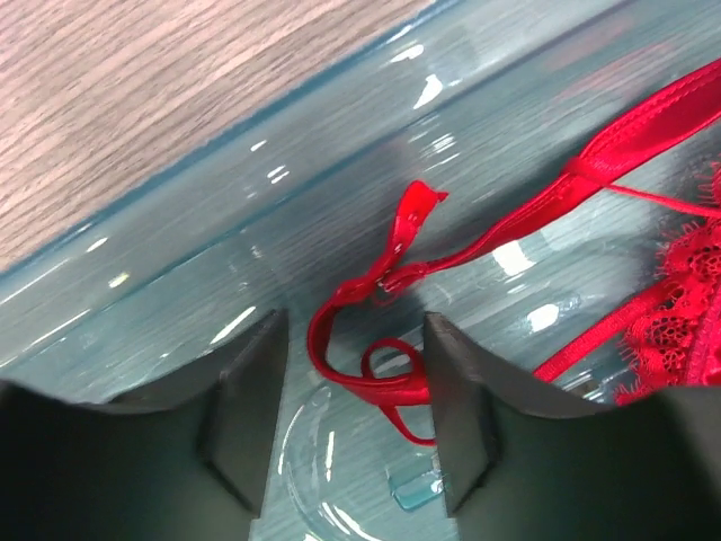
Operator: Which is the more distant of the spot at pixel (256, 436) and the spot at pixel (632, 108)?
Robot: spot at pixel (632, 108)
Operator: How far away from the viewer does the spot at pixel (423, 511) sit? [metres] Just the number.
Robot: 0.178
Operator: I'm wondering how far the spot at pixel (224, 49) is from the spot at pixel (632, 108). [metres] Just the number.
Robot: 0.128
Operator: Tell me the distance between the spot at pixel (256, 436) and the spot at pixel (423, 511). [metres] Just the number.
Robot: 0.109
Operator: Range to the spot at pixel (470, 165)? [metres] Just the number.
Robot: 0.144
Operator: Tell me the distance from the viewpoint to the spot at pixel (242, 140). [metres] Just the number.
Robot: 0.140
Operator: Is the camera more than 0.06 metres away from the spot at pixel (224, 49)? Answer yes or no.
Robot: Yes.
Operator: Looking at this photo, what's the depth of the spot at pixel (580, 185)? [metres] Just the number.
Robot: 0.142
